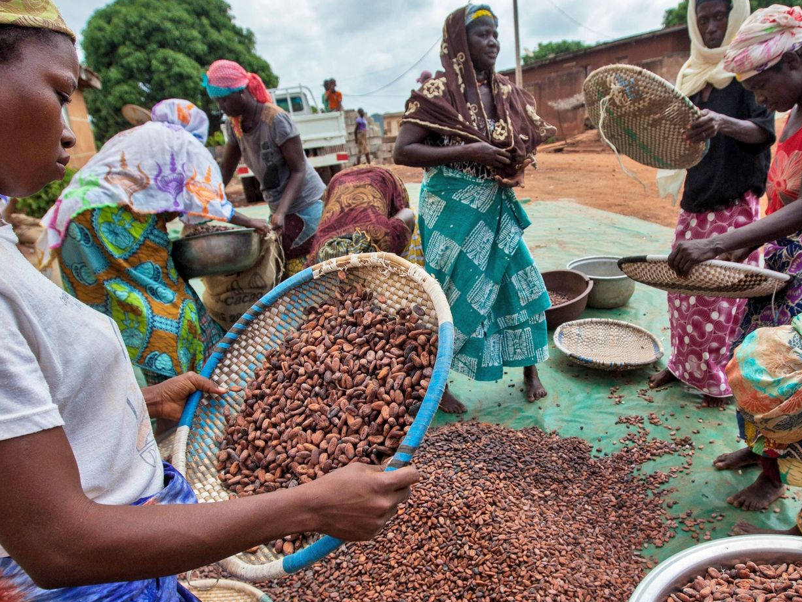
### What's your best estimate of how long the large metal bowl seen at (217,252) is?
[A] 1.2 ft
[B] 0.5 ft
[C] 0.7 ft
[D] 0.3 ft
[A] 1.2 ft

### Please tell me whether the burlap sack seen at (244,284) or the woman holding woven basket seen at (791,170) is farther from the camera.
[A] the burlap sack
[B] the woman holding woven basket
[A] the burlap sack

